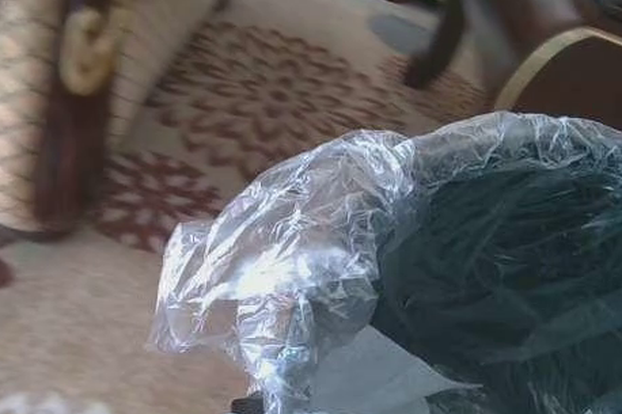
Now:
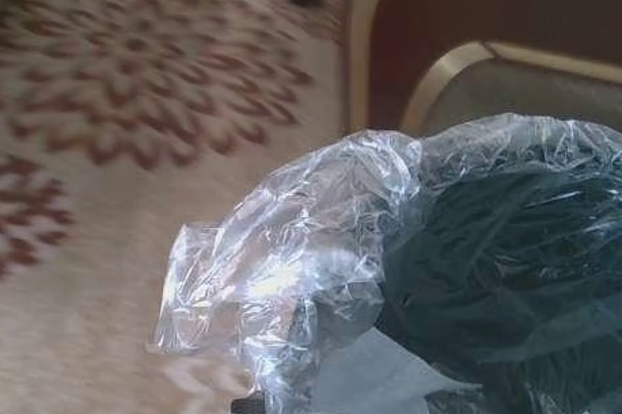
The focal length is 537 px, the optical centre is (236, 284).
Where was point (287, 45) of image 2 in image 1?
[398, 116]
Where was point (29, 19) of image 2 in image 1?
[198, 61]
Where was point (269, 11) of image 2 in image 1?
[385, 87]
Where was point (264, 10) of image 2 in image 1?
[381, 85]
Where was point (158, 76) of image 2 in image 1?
[295, 123]
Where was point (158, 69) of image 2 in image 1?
[295, 118]
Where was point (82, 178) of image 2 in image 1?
[234, 189]
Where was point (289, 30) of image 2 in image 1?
[401, 105]
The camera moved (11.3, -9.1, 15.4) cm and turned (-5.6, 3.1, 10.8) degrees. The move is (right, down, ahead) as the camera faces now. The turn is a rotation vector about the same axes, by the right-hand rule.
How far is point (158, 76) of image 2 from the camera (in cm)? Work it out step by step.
Same point in image 1: (295, 123)
Lens distortion: small
Corrected for the turn = (295, 123) rotated by (5.6, -3.1, -10.8) degrees = (230, 59)
Shift in x = 230 - 158 = 72 px
Pixels from centre = 230 - 236 = -6 px
Depth = (focal length * move right - pixels from centre * move ahead) / shift = (537 * 11.3 - (-6) * 15.4) / 72 = (6068.1 - (-92.4)) / 72 = 6160.5 / 72 = 85.6 cm
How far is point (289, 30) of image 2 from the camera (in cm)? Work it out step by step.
Same point in image 1: (401, 105)
Lens distortion: small
Corrected for the turn = (401, 105) rotated by (5.6, -3.1, -10.8) degrees = (334, 21)
Shift in x = 334 - 289 = 45 px
Pixels from centre = 334 - 236 = 98 px
Depth = (focal length * move right - pixels from centre * move ahead) / shift = (537 * 11.3 - 98 * 15.4) / 45 = (6068.1 - 1509.2) / 45 = 4558.9 / 45 = 101.3 cm
